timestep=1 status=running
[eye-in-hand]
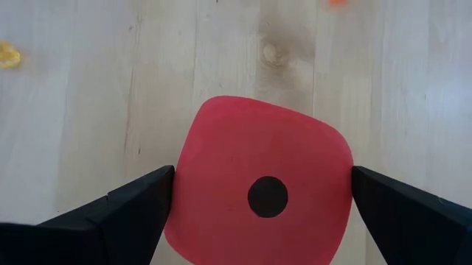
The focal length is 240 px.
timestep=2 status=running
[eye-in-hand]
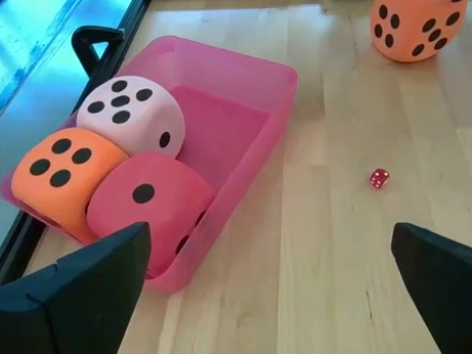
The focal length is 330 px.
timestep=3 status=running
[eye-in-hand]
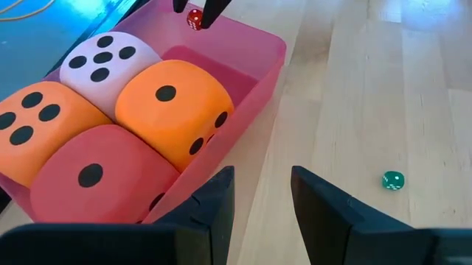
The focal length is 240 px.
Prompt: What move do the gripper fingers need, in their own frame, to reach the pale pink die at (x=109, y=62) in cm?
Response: Left 12.5 cm, then up 4.4 cm, then forward 12.3 cm

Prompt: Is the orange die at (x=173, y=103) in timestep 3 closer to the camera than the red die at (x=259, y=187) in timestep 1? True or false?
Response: False

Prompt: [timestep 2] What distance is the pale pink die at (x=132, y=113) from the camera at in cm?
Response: 29.3 cm

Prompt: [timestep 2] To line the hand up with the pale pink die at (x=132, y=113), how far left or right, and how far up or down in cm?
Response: Left 10.4 cm, then up 1.1 cm

